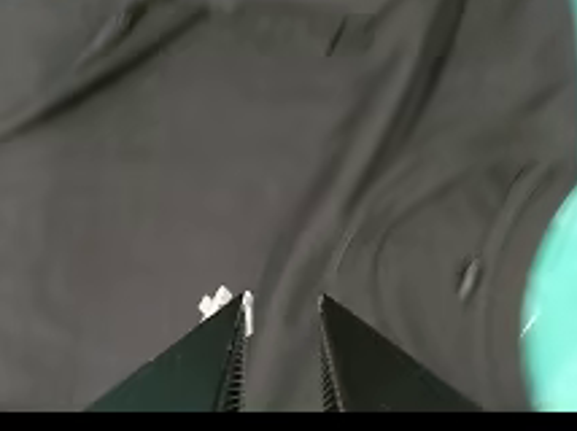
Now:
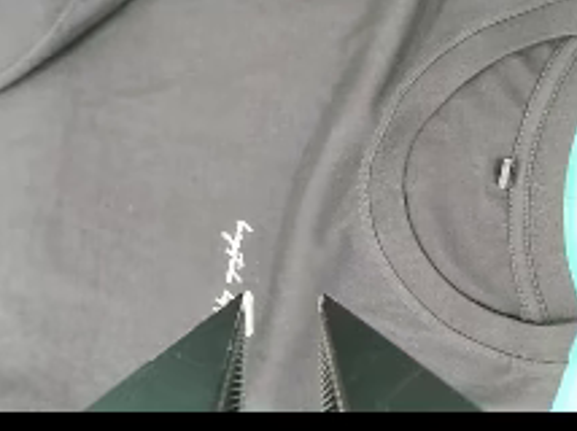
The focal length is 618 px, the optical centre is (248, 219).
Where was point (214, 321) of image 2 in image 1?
on the gripper
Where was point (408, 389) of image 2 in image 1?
on the gripper
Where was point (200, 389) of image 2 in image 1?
on the gripper
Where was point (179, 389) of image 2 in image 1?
on the gripper
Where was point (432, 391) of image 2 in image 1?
on the gripper
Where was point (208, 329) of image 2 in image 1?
on the gripper
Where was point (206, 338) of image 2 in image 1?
on the gripper
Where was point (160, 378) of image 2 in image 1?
on the gripper
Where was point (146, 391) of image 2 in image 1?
on the gripper
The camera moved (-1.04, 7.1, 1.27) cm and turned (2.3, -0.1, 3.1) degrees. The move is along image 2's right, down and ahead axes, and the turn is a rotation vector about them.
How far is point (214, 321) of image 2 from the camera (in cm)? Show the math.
Same point in image 1: it moves with the camera, so can't triangulate
Estimated depth ≈ 14.5 cm
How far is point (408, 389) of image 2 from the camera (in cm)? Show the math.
Same point in image 1: it moves with the camera, so can't triangulate
Estimated depth ≈ 10.8 cm
